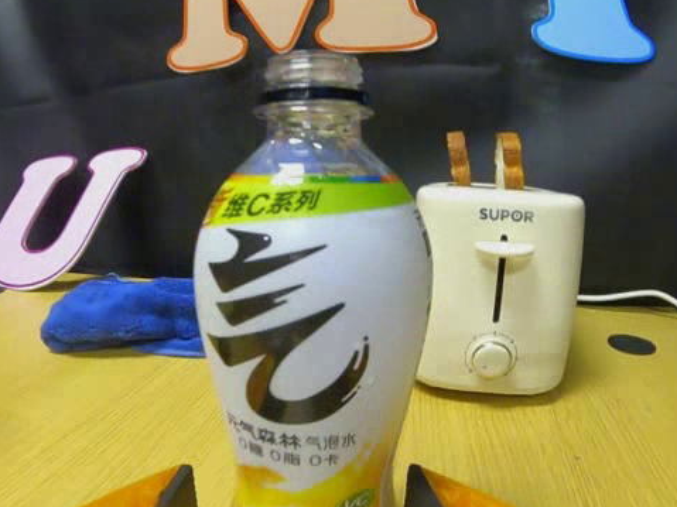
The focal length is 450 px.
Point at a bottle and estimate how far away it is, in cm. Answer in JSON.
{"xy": [308, 254], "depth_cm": 9.4}
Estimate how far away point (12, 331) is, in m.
0.468
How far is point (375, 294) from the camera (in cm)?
9.9
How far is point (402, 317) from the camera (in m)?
0.105
